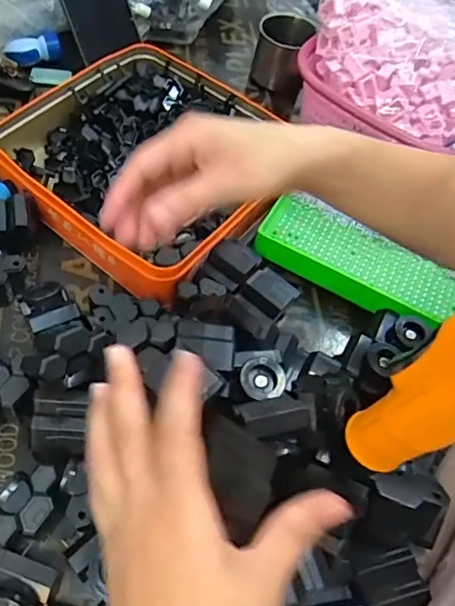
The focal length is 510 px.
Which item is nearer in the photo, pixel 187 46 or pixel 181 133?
pixel 181 133

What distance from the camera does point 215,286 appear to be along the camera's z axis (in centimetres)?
44.4

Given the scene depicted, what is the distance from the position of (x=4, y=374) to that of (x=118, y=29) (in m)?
0.465

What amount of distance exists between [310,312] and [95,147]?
268mm

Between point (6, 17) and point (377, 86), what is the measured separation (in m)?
0.430

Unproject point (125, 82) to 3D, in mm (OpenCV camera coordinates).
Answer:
(-113, -243, 541)

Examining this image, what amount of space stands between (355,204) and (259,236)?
0.496ft

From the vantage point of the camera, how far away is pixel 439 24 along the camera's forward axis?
0.549 metres

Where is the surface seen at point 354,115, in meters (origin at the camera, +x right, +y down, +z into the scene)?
(0.128, -0.195, 0.542)

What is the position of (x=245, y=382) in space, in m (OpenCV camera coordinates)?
(0.010, 0.055, 0.357)

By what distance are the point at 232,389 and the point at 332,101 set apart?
1.143 feet

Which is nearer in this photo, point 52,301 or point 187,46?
point 52,301

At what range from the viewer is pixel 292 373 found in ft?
1.404

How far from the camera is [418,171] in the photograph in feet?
1.095

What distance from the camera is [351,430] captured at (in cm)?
29.6

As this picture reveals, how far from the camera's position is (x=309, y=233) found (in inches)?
21.01

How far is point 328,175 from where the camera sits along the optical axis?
31.9 cm

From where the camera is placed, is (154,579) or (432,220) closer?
(154,579)

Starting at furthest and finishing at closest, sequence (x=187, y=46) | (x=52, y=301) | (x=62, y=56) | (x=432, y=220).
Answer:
1. (x=187, y=46)
2. (x=62, y=56)
3. (x=52, y=301)
4. (x=432, y=220)

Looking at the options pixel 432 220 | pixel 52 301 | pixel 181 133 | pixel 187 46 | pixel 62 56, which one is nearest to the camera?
pixel 181 133

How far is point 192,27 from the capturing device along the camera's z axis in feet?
2.217

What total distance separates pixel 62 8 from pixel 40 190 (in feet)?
0.960

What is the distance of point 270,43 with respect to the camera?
632 millimetres
